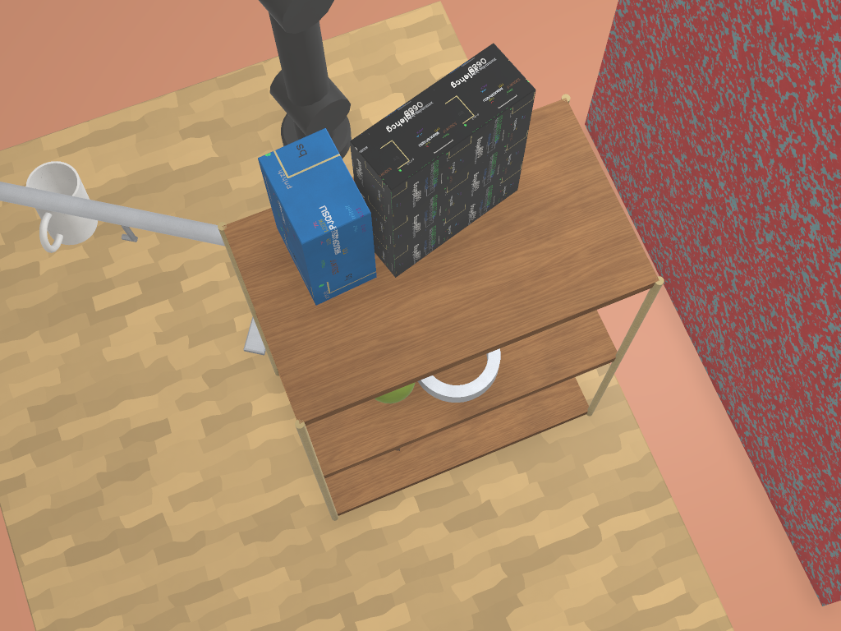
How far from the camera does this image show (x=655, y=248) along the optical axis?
2467mm

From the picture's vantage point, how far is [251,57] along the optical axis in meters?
2.673

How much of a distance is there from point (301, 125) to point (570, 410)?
549 millimetres

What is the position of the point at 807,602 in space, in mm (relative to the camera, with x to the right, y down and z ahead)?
(730, 541, 2292)

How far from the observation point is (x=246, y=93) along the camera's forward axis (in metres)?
1.880

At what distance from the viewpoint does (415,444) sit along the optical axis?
168.3 cm

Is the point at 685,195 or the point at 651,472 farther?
the point at 685,195

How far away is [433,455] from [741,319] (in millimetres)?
758

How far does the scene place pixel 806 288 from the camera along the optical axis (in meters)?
1.864

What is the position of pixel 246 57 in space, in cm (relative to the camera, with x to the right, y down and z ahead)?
(-38.2, -56.8, 267.3)

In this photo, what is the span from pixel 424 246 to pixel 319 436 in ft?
1.096

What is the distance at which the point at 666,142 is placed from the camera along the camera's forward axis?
7.229 feet

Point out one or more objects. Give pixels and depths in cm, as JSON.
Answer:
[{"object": "box", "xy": [443, 157], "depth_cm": 104.1}]

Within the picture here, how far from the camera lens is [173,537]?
165.6 cm

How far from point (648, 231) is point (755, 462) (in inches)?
19.93

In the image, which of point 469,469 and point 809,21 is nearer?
point 809,21

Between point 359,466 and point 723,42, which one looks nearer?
point 359,466

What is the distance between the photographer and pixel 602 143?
100.48 inches
